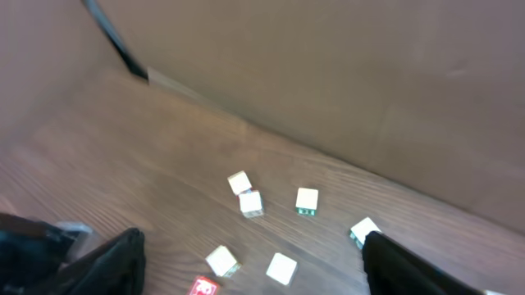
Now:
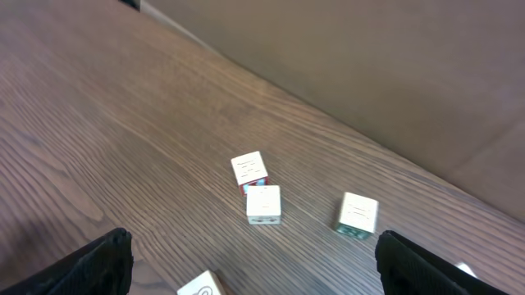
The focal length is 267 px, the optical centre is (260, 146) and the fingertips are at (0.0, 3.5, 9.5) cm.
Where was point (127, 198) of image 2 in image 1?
[168, 215]
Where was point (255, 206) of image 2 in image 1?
[246, 205]
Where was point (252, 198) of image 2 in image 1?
[243, 201]
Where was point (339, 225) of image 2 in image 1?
[297, 209]
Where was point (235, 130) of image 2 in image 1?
[229, 160]
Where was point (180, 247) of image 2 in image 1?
[206, 239]
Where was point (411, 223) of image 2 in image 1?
[345, 201]
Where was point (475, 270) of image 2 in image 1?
[383, 222]
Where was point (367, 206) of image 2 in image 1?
[312, 193]
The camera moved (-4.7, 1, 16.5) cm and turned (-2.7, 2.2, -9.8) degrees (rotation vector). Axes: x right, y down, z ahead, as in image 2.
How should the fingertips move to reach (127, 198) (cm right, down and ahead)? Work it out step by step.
Match in image 1: (168, 215)
Lens distortion: small
Corrected for the turn = (168, 215) rotated by (2.7, -2.2, 9.8) degrees = (148, 185)
Shift in x = 148 − 127 = 21 px
Pixels from centre = 148 − 260 = -112 px
Depth = (focal length × move right − pixels from centre × move ahead) ÷ shift = (267 × (-4.7) − (-112) × 16.5) ÷ 21 = (-1254.9 − (-1848)) ÷ 21 = 593.1 ÷ 21 = 28.2 cm
Right of the camera = (x − centre x) × depth ÷ focal length = (127 − 260) × 28.2 ÷ 267 = -14.0 cm
Down from the camera = (y − centre y) × depth ÷ focal length = (198 − 146) × 28.2 ÷ 267 = 5.5 cm
Offset = (right, down, depth) − fingertips = (-14.0, 5.5, 28.2) − (0.0, 3.5, 9.5) = (-14.0, 2.0, 18.7) cm
Between the fingers? no
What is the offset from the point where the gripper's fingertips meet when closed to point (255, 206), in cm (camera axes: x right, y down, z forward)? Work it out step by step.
Match in image 1: (246, 205)
Lens distortion: small
Corrected for the turn = (246, 205) rotated by (2.7, -2.2, 9.8) degrees = (227, 188)
Shift in x = 227 − 255 = -28 px
Pixels from centre = 227 − 260 = -33 px
Depth = (focal length × move right − pixels from centre × move ahead) ÷ shift = (267 × (-4.7) − (-33) × 16.5) ÷ (-28) = (-1254.9 − (-544.5)) ÷ (-28) = -710.4 ÷ (-28) = 25.4 cm
Right of the camera = (x − centre x) × depth ÷ focal length = (255 − 260) × 25.4 ÷ 267 = -0.5 cm
Down from the camera = (y − centre y) × depth ÷ focal length = (206 − 146) × 25.4 ÷ 267 = 5.7 cm
Offset = (right, down, depth) − fingertips = (-0.5, 5.7, 25.4) − (0.0, 3.5, 9.5) = (-0.5, 2.2, 15.9) cm
Between the fingers? no
